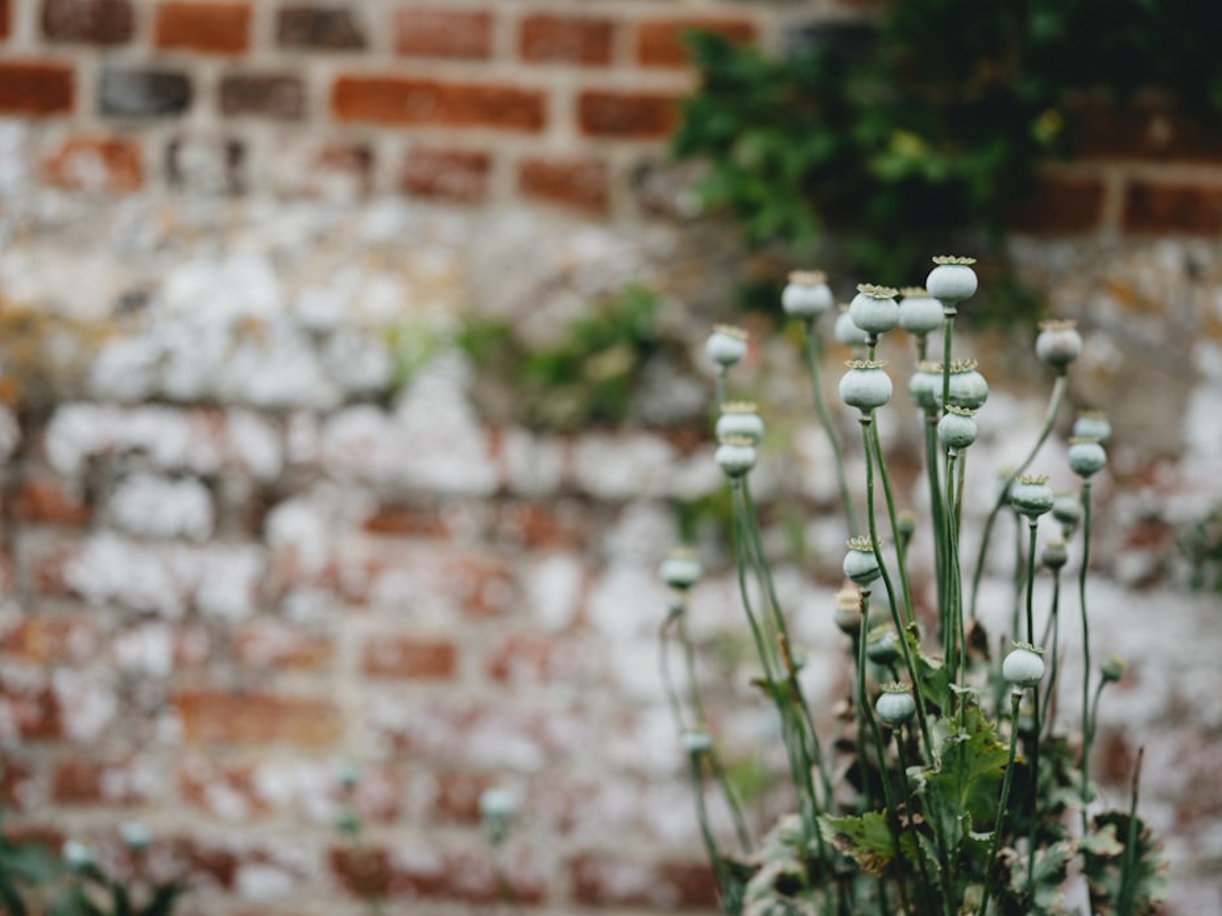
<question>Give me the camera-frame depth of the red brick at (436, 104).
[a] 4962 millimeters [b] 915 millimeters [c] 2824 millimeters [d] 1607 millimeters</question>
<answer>d</answer>
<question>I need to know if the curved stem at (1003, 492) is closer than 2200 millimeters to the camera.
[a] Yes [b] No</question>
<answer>a</answer>
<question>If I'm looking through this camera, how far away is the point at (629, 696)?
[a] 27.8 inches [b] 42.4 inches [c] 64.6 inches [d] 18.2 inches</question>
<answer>c</answer>
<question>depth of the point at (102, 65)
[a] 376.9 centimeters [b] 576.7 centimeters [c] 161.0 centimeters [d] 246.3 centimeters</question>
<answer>c</answer>
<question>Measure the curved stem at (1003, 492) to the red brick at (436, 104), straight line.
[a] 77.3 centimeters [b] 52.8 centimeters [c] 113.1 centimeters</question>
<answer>a</answer>
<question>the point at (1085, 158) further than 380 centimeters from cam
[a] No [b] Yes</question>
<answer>a</answer>
